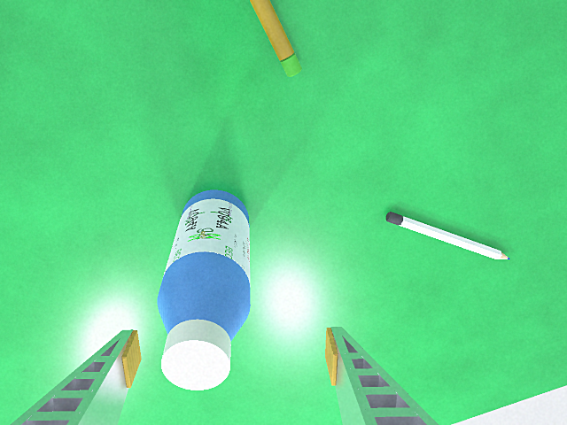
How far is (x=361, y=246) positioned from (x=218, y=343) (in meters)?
0.169

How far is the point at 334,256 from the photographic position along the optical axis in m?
0.323

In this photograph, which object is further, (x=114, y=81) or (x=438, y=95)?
(x=438, y=95)

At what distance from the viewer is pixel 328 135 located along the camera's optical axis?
0.915ft

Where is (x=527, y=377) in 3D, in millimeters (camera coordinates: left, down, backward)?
(-220, 150, -399)

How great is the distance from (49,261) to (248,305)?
0.597 feet

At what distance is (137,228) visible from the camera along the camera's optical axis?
29.9 cm

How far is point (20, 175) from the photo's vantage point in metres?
0.273

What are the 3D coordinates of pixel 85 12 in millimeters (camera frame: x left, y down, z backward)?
(114, -115, -233)

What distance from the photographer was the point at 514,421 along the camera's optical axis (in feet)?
6.293

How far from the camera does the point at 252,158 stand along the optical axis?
11.10 inches

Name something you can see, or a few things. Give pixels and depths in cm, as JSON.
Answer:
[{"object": "bottle", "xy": [205, 289], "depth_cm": 19.8}, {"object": "pencil", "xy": [445, 235], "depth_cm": 31.4}]

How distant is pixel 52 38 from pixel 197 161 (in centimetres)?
11.1

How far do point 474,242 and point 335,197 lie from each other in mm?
111

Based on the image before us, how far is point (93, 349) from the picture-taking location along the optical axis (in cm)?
34.7

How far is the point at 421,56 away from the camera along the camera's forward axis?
262 millimetres
